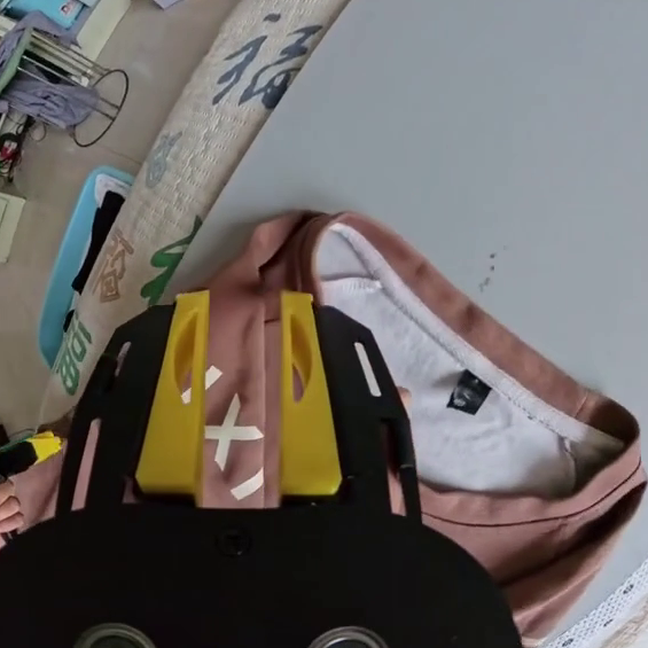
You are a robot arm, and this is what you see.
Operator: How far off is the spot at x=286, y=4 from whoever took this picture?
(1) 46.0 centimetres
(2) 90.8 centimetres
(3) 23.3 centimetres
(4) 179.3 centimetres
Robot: (3)
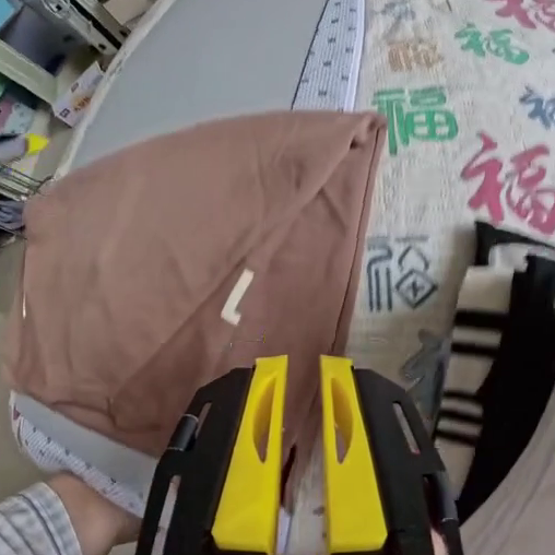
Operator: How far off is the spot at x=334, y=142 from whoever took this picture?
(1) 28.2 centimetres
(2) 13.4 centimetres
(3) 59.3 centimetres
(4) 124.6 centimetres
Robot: (1)
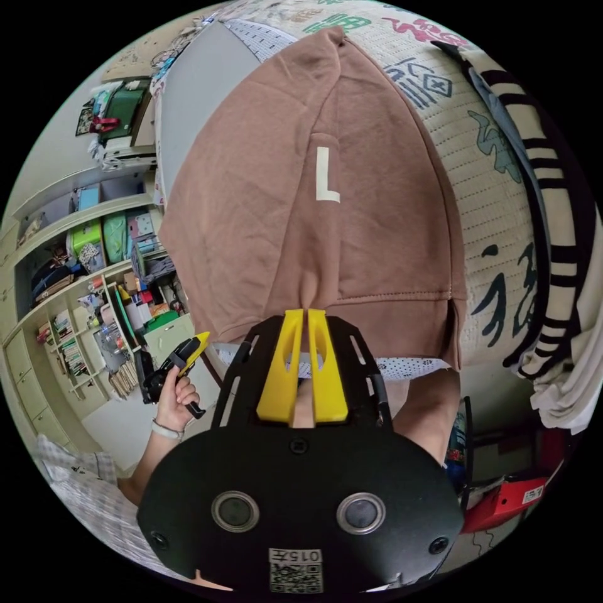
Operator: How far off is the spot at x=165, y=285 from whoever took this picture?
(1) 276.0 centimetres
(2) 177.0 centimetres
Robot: (2)
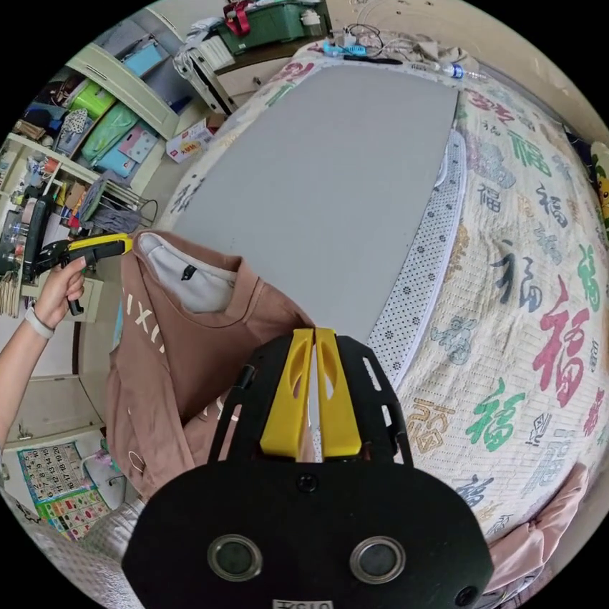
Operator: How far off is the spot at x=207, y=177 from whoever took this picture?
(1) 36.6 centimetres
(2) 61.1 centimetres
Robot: (1)
